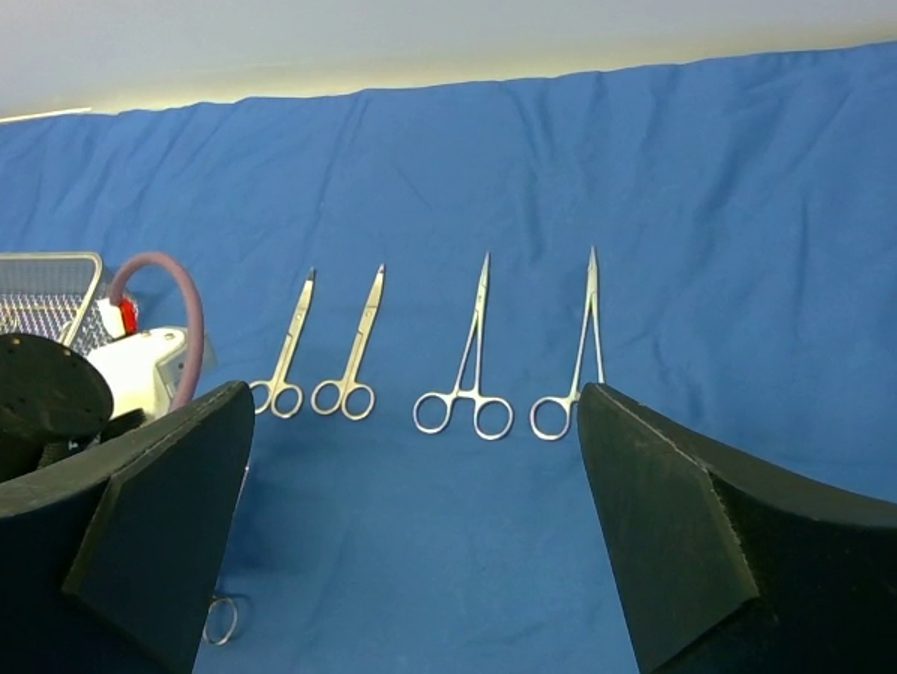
### Distance between end-effector fingertips and the instrument seen at (446, 397)? In centimetres, please. Leave out the unit.
28.7

### How far should the end effector advance along its axis to be level with the blue cloth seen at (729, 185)? In centimetres, please. Leave out the unit.
29.0

### Is the blue cloth on the gripper's right or left side?
right

